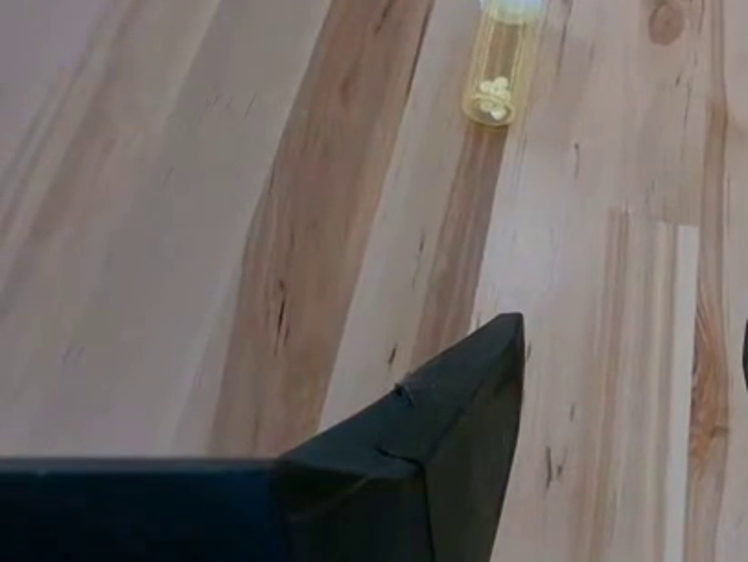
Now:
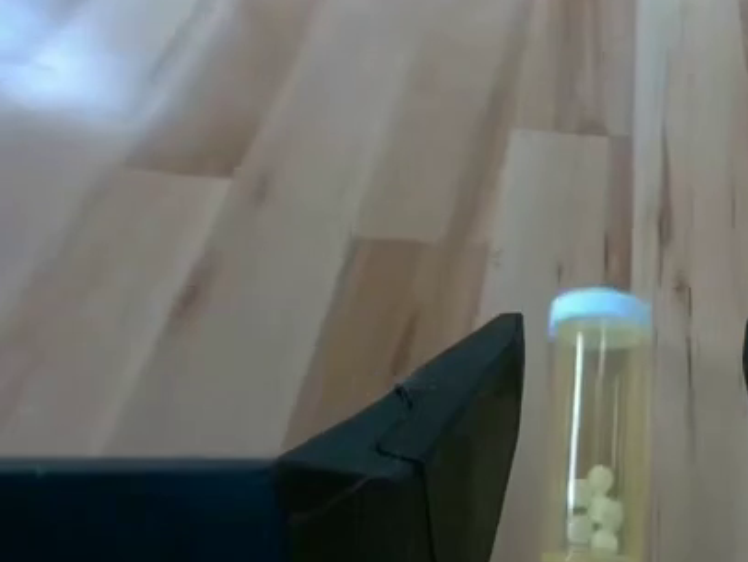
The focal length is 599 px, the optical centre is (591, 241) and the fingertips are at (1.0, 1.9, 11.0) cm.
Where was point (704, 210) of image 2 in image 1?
out of view
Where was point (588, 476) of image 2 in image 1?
[494, 80]
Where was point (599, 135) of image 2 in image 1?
out of view
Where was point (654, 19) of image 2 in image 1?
out of view
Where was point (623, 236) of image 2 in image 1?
out of view
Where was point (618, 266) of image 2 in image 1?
out of view
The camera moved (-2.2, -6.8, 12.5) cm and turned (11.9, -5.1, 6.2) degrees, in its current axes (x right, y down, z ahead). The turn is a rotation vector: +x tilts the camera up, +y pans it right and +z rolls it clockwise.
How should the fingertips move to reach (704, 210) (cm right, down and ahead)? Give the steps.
In image 1: out of view, so can't triangulate
Depth by eye ≈ 19.6 cm
Right of the camera = (x - centre x) × depth / focal length = (704 - 591) × 19.6 / 599 = 3.7 cm
Down from the camera = (y - centre y) × depth / focal length = (210 - 241) × 19.6 / 599 = -1.0 cm
Offset = (right, down, depth) - fingertips = (3.7, -1.0, 19.6) - (1.0, 1.9, 11.0) = (2.7, -2.9, 8.6) cm
Would closing now pinch that exact spot? no
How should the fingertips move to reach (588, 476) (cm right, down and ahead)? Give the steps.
In image 1: (494, 80)
Lens distortion: small
Without the rotation = (494, 80) rotated by (-11.9, 5.1, -6.2) degrees = (541, 217)
Shift in y = 217 - 476 = -259 px
Pixels from centre = 217 - 241 = -24 px
Depth = (focal length × move down - pixels from centre × move ahead) / shift = (599 × (-6.8) - (-24) × 12.5) / (-259) = (-4073.2 - (-300)) / (-259) = -3773.2 / (-259) = 14.6 cm
Right of the camera = (x - centre x) × depth / focal length = (588 - 591) × 14.6 / 599 = -0.1 cm
Down from the camera = (y - centre y) × depth / focal length = (476 - 241) × 14.6 / 599 = 5.7 cm
Offset = (right, down, depth) - fingertips = (-0.1, 5.7, 14.6) - (1.0, 1.9, 11.0) = (-1.1, 3.8, 3.6) cm
Would closing now pinch that exact spot? no
